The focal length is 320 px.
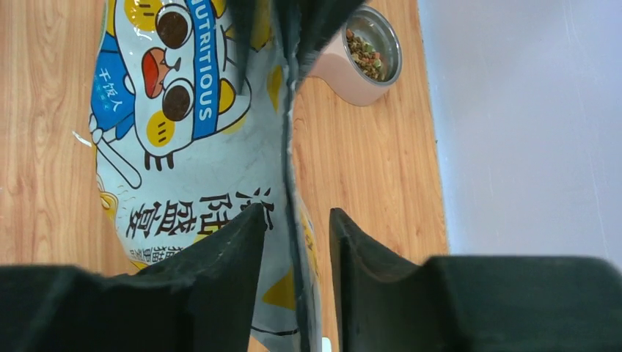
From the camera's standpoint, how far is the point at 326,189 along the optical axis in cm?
47.8

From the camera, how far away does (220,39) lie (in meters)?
0.182

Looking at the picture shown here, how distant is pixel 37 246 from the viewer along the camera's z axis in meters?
0.282

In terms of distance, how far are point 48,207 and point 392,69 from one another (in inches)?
19.85

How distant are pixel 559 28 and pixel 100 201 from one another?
0.692m

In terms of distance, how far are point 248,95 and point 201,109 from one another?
0.034 m

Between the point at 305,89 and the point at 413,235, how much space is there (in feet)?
1.074

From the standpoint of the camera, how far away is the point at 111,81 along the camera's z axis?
21.3 centimetres

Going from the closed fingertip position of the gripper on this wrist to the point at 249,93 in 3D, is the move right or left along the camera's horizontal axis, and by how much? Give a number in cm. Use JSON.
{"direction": "left", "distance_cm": 2.6}

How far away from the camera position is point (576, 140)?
486 millimetres

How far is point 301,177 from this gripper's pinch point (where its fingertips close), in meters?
0.305

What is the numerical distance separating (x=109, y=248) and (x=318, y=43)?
1.008 ft

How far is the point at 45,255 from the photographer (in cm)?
28.5

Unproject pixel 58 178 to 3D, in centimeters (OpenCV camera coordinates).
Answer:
(-23.8, 0.4, 29.7)

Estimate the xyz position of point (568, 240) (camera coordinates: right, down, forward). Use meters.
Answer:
(0.417, 0.107, 0.498)

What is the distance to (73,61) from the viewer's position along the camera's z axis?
31.6 centimetres

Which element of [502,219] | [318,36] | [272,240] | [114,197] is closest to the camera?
[318,36]

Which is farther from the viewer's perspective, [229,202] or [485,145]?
[485,145]

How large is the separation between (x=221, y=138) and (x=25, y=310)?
15.4 cm

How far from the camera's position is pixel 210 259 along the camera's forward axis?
86mm

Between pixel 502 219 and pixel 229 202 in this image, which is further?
pixel 502 219

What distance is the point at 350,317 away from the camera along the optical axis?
3.07 inches

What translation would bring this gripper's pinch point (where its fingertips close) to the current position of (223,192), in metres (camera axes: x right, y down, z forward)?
(-0.042, -0.008, 0.029)

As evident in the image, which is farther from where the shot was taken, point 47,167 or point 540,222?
point 540,222

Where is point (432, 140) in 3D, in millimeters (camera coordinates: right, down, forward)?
(258, -70, 650)

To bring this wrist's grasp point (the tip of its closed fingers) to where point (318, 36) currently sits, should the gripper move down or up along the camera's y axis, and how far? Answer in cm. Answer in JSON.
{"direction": "up", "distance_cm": 6.9}

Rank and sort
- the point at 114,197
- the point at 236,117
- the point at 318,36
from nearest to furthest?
the point at 318,36 → the point at 236,117 → the point at 114,197
